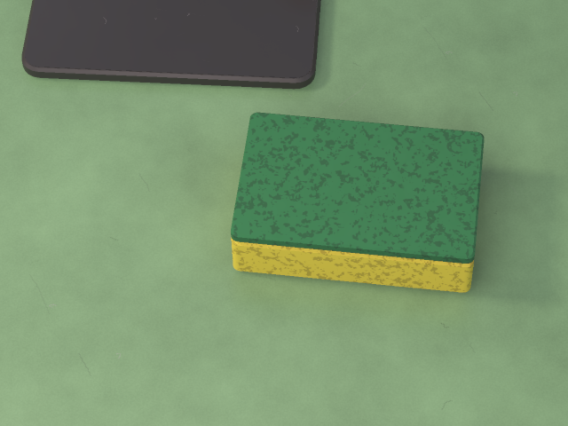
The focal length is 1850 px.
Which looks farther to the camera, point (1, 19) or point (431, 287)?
point (1, 19)

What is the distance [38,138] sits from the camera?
3.086 feet

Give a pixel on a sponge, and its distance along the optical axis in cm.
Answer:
(358, 201), 87.6 cm

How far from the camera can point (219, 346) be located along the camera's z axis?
0.869 m

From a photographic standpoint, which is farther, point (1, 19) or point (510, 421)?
point (1, 19)

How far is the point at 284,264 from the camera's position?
88.1 centimetres

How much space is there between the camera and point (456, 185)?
88.0 centimetres

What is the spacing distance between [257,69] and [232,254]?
0.388 feet

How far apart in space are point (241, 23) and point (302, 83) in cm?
5.0

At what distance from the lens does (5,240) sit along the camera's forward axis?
35.64 inches

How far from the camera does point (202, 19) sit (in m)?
0.973

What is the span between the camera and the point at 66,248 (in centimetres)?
90.2

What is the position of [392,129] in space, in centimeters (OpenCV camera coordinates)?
(5.3, -4.1, 90.0)

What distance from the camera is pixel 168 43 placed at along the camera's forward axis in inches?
37.96

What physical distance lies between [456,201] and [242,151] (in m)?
0.121

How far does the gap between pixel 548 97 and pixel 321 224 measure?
157 mm

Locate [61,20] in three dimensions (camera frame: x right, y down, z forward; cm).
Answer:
(-11.7, -10.1, 97.4)

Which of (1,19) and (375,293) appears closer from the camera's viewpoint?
(375,293)
